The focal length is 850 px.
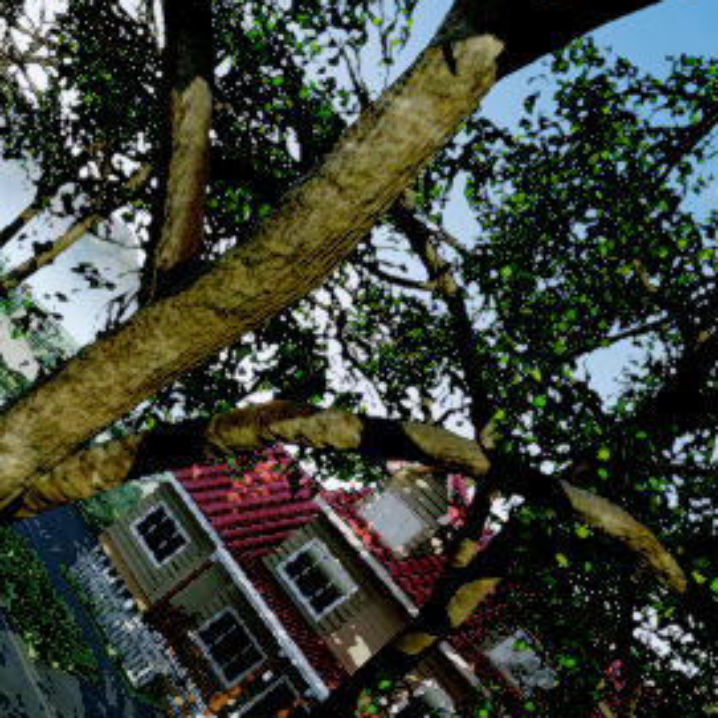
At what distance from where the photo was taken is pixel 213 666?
853 inches

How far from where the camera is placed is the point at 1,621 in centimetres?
1438

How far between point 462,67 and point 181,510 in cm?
2227

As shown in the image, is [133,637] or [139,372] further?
[133,637]

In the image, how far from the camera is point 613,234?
57.1ft

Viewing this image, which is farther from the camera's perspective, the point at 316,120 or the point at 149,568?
the point at 316,120

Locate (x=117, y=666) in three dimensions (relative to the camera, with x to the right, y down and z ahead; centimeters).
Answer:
(-551, 709, 1818)

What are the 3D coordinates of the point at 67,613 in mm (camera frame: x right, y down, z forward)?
(-6332, 5528, 17180)

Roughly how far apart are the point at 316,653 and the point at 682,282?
11.1 m

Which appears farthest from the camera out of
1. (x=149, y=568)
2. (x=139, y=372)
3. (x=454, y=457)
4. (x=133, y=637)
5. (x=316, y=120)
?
(x=316, y=120)

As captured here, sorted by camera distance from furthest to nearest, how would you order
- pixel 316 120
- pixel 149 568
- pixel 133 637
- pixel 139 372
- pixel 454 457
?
pixel 316 120 > pixel 149 568 > pixel 133 637 > pixel 454 457 > pixel 139 372

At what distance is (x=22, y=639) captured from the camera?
1462 cm

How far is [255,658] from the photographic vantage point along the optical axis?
70.8 ft

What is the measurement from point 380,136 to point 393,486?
18903 millimetres

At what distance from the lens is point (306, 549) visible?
75.6 feet

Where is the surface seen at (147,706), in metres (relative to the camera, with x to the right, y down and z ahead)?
(-4.77, 7.94, 17.97)

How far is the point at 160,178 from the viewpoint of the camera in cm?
556

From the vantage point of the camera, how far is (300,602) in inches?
873

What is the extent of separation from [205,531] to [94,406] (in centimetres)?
2119

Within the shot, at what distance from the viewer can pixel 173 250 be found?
5.22m

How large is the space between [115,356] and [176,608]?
1858cm

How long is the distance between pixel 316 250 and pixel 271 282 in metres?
0.31

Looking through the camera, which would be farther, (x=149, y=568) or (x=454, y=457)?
(x=149, y=568)
